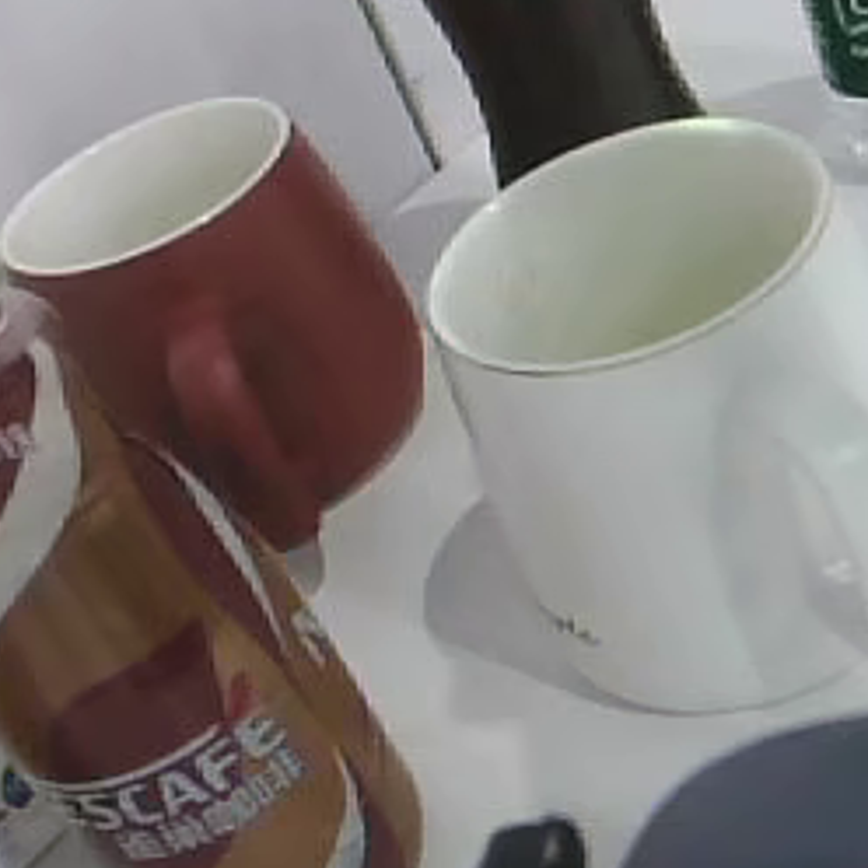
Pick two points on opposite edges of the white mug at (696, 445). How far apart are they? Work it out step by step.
Real size ≈ 12.0 cm
Opposite edges: (597, 141), (779, 700)
Size in the image = √((779 − 597)² + (700 − 141)²) = 588 px
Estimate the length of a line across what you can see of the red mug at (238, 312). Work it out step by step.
Real size ≈ 11.3 cm
Opposite edges: (107, 138), (367, 481)
Size in the image = √((367 − 107)² + (481 − 138)²) = 430 px
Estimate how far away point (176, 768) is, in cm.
28.8
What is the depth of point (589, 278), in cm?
36.4
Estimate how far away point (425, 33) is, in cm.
57.4
